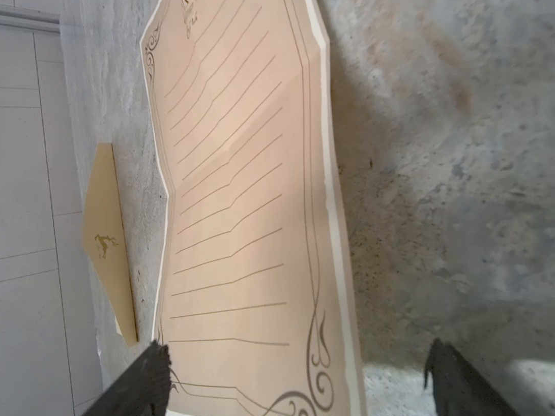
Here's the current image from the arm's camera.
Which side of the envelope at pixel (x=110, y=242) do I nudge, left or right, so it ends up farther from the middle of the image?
right
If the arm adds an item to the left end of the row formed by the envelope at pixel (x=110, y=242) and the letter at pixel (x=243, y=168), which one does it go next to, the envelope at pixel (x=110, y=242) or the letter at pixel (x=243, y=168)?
the envelope
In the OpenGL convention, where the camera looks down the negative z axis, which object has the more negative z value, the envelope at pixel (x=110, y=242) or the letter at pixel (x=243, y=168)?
the envelope
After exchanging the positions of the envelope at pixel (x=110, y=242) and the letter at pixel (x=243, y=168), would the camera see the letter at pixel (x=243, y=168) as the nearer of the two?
no
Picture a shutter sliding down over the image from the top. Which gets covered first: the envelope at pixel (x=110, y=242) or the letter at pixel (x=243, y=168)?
the letter
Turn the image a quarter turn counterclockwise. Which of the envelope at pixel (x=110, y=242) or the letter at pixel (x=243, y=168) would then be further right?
the envelope
